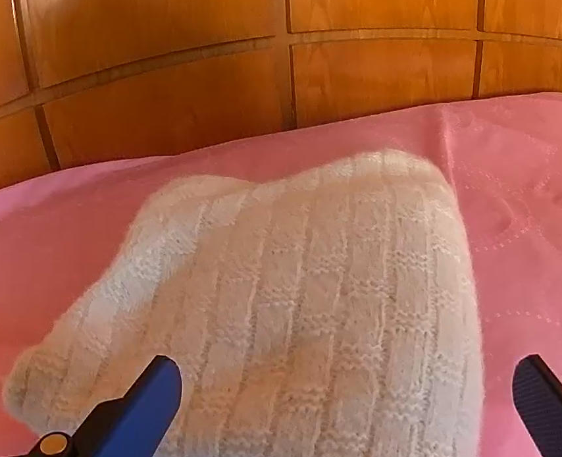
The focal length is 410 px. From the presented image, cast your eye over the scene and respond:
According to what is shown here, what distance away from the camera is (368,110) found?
0.730 m

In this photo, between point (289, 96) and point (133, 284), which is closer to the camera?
point (133, 284)

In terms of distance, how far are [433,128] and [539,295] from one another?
0.383 m

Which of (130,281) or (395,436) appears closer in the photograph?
(395,436)

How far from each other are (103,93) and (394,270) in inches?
22.99

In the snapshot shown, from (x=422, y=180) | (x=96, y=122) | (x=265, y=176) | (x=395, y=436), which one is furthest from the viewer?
(x=96, y=122)

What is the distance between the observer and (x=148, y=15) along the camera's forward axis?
54.2 cm

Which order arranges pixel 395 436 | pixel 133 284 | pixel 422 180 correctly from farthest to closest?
pixel 422 180 → pixel 133 284 → pixel 395 436

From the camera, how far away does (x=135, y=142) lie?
0.637 meters

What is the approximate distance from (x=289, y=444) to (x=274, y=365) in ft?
0.108

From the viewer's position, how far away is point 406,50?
0.683m

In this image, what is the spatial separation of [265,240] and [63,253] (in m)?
0.312

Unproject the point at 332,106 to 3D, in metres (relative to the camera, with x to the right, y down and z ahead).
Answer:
(0.089, -0.221, 0.706)

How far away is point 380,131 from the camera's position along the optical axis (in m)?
0.583

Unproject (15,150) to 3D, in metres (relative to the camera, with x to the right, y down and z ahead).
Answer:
(-0.456, -0.135, 0.572)

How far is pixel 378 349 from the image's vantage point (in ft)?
0.447

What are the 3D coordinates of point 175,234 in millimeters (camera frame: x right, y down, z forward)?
(-57, 3, 213)

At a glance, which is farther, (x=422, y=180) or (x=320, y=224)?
(x=422, y=180)

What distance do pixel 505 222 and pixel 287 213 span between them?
249 mm

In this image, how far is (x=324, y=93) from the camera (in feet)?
2.265

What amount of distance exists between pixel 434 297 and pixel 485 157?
0.401 m

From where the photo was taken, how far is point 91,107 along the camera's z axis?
1.921 ft

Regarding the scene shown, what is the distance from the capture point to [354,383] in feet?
0.416
